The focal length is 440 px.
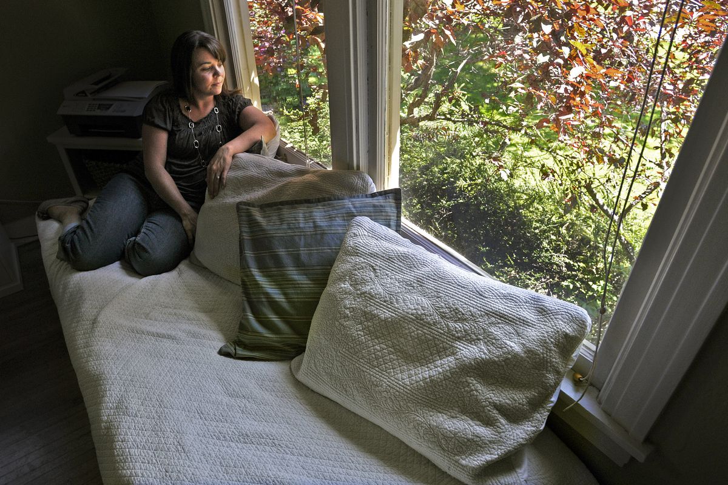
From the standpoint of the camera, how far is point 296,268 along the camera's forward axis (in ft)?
4.03

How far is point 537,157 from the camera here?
1.03 metres

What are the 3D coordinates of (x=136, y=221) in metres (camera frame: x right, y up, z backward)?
(-0.86, 0.08, -1.67)

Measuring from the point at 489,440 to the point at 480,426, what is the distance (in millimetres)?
29

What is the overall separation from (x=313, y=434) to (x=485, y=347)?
16.1 inches

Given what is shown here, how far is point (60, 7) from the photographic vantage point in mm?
2178

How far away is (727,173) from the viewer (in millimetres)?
642

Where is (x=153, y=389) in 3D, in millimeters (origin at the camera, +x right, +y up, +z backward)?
(-494, -346, -1039)

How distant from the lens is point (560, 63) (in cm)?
91

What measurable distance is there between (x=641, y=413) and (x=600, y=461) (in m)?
0.20

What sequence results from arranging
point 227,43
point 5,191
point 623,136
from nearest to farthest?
1. point 623,136
2. point 227,43
3. point 5,191

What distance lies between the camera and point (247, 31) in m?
1.97

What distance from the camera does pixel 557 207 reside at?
1016mm

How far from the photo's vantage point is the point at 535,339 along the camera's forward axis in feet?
2.78

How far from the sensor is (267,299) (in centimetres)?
121

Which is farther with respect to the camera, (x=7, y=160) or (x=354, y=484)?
(x=7, y=160)

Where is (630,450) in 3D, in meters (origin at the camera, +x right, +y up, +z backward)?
(0.53, -0.41, -0.88)

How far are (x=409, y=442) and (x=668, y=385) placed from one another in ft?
1.61

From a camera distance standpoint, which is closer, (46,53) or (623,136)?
(623,136)

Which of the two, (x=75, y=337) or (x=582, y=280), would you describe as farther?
(x=75, y=337)

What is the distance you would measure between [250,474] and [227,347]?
383 mm

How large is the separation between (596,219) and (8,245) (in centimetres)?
255

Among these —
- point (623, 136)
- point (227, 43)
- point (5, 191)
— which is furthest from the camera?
point (5, 191)
